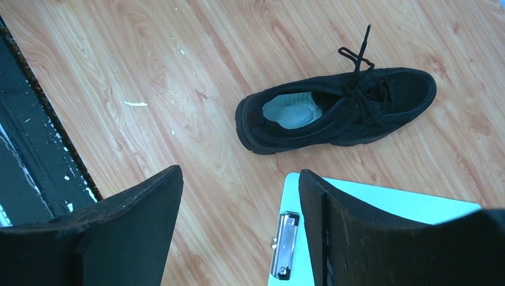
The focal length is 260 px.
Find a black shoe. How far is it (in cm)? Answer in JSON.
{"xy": [342, 109], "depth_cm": 29.6}
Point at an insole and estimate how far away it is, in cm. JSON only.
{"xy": [293, 110], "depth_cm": 34.9}
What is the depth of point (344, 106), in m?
0.29
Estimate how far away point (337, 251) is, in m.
0.08
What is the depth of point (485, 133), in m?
0.40
